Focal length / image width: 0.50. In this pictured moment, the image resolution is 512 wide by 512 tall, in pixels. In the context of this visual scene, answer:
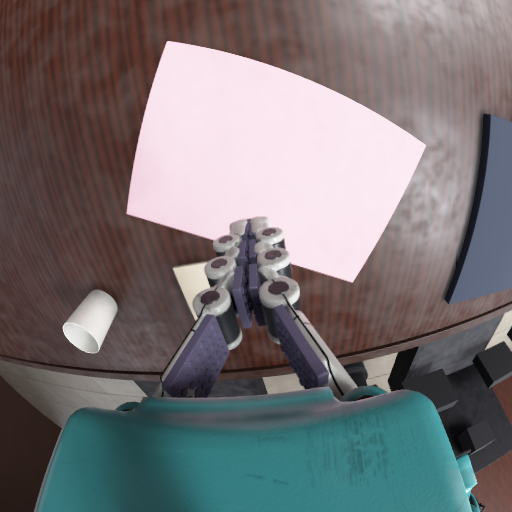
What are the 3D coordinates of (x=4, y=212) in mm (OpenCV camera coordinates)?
(-488, -84, 316)

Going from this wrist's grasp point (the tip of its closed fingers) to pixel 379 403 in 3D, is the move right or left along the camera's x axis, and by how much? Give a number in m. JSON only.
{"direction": "right", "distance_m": 0.024}

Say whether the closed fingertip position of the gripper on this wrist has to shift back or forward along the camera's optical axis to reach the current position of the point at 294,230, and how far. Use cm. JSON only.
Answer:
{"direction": "forward", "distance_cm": 19.1}

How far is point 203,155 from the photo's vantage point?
0.289 m

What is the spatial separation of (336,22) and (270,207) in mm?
260

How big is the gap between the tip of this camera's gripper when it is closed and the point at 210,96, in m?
0.213

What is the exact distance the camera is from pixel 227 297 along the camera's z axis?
9.3 cm

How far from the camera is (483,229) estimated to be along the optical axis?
0.316 meters

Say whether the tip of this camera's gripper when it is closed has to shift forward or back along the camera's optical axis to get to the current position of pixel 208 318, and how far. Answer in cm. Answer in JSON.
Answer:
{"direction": "back", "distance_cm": 6.4}

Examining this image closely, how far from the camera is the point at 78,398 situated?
7.576 feet

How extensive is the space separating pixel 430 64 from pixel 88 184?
50.9cm

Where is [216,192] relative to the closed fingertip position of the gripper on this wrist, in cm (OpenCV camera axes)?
(-4.8, -7.5, 16.4)

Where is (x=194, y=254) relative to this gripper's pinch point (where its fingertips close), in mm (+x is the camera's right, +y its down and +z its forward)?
(-87, 4, 214)

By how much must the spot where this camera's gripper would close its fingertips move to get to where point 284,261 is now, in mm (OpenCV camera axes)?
(15, 8, -42)

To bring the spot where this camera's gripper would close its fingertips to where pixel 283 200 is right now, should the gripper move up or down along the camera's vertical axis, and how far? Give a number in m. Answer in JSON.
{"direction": "up", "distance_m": 0.065}

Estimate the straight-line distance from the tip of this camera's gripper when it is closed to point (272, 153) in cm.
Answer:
18.4

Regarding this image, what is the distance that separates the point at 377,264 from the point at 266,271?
0.328 meters

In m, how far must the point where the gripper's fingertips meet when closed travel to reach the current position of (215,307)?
0.067

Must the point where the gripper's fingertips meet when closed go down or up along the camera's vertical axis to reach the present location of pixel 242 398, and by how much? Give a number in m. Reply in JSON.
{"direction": "down", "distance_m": 0.036}

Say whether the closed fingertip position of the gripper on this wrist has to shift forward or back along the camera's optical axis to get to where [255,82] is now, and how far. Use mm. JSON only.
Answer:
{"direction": "forward", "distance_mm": 95}
